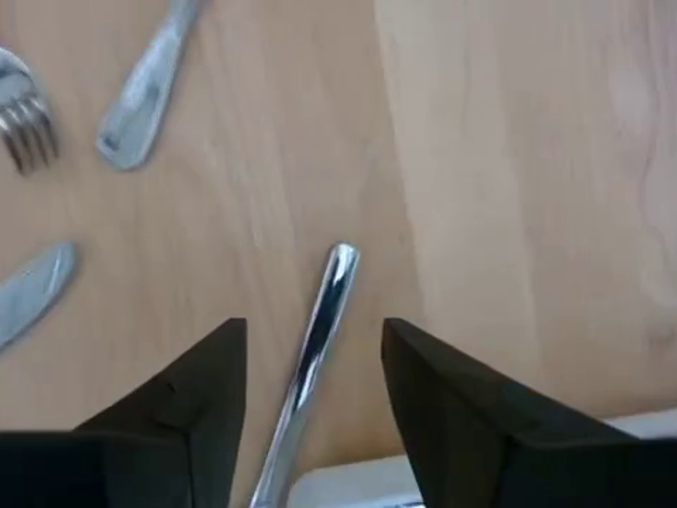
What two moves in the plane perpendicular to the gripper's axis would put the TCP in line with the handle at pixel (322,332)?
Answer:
Right 0.009m, down 0.036m.
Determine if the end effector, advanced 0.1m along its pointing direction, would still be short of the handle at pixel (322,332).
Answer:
No.
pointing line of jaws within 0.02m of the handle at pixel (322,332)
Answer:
No.
